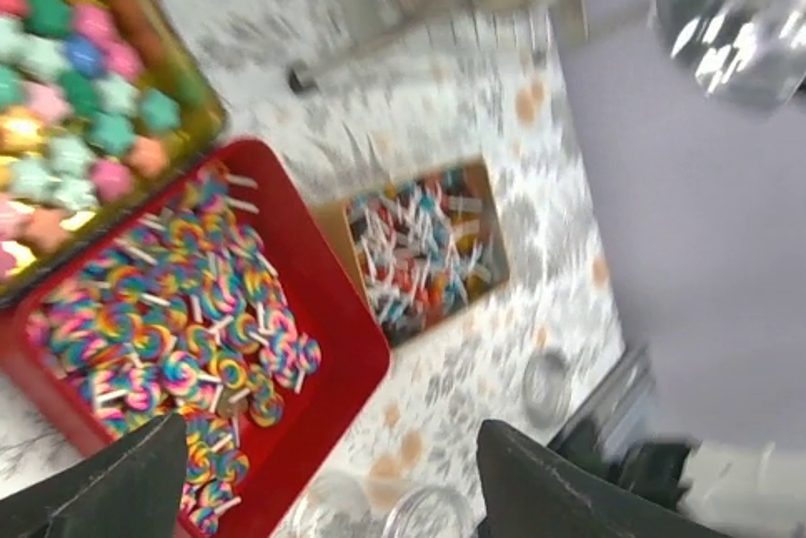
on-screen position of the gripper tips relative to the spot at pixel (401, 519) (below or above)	Above.
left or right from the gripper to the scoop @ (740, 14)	Right.
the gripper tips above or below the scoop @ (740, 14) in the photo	Below.
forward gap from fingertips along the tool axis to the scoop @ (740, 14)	206 millimetres.
